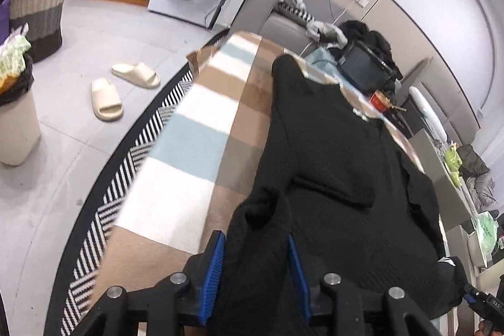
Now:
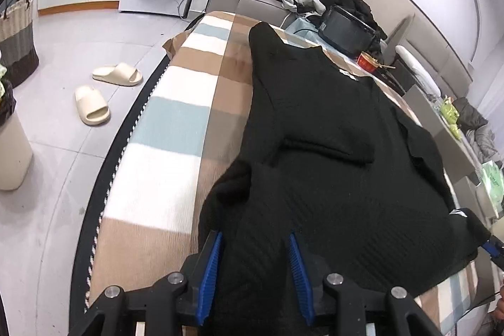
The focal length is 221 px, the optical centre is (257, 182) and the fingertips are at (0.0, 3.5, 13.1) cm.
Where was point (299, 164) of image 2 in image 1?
[307, 203]
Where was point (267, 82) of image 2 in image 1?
[284, 115]
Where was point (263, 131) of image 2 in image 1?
[277, 168]
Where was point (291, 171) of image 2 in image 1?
[299, 210]
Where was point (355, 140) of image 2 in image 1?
[359, 183]
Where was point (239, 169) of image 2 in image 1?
[261, 196]
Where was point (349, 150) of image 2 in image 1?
[352, 192]
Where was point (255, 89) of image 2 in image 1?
[272, 120]
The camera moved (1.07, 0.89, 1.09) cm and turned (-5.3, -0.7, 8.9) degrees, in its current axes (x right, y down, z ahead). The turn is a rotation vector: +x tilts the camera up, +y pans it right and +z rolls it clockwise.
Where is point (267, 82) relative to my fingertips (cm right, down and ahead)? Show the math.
Same point in image 1: (284, 115)
Lens distortion: small
Without the rotation = (284, 115) rotated by (5.3, 0.7, -8.9) degrees = (275, 88)
Shift in x = 275 - 267 = 8 px, too small to triangulate
Estimated depth ≈ 24.1 cm
Right of the camera ≈ 1.2 cm
Down from the camera ≈ -11.8 cm
Offset = (right, down, depth) - fingertips = (1.2, -11.8, 24.1) - (0.0, 3.5, 13.1) = (1.2, -15.3, 11.0) cm
Would the fingertips close on that exact spot? no
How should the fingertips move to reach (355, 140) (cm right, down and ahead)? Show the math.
Same point in image 1: (359, 183)
Lens distortion: small
Without the rotation = (359, 183) rotated by (5.3, 0.7, -8.9) degrees = (360, 146)
Shift in y = 146 - 140 = 6 px, too small to triangulate
Estimated depth ≈ 25.3 cm
Right of the camera ≈ 12.3 cm
Down from the camera ≈ -5.2 cm
Offset = (right, down, depth) - fingertips = (12.3, -5.2, 25.3) - (0.0, 3.5, 13.1) = (12.3, -8.7, 12.2) cm
Would the fingertips close on that exact spot? no
